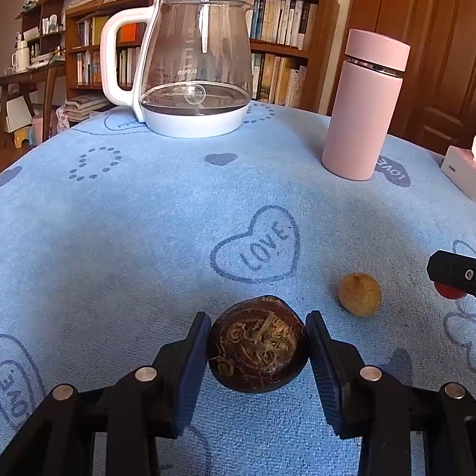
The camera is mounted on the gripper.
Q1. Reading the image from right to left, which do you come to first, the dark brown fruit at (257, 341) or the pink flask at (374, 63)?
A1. The pink flask.

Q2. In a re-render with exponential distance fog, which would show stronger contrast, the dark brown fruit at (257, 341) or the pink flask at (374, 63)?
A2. The dark brown fruit.

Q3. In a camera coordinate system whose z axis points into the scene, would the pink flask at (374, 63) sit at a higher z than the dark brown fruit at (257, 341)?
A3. Yes.

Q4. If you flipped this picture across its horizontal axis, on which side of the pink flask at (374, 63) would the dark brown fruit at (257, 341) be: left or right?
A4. Left.

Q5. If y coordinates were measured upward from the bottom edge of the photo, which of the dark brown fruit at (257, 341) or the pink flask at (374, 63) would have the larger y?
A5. The pink flask.

